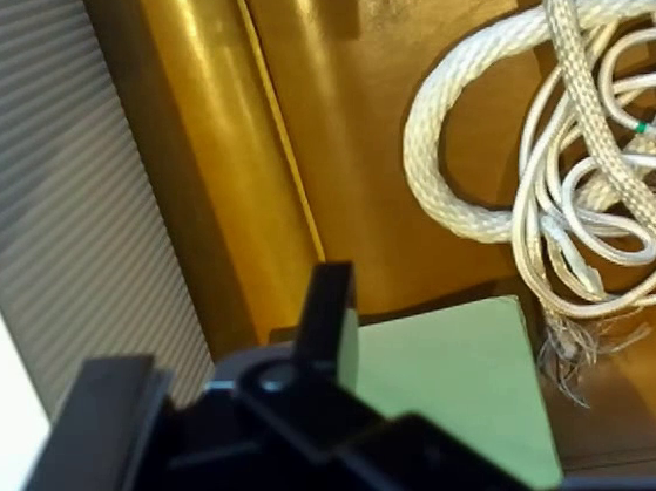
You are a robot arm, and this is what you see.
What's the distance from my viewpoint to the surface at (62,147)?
15 in

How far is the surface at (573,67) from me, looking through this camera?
15 in

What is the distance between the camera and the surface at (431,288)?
18 in

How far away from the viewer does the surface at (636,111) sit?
16 in

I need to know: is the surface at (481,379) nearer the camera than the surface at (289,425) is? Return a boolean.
False

